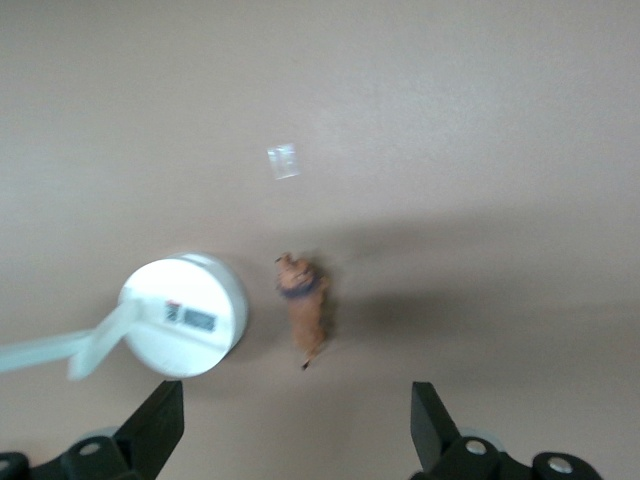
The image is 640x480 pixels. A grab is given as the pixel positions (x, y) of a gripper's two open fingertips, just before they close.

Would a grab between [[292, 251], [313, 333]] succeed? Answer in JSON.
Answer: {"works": false, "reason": "finger_hits_object"}

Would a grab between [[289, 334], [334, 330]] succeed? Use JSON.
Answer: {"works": true}

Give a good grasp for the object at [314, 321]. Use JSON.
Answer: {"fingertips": [[276, 304], [333, 303]]}

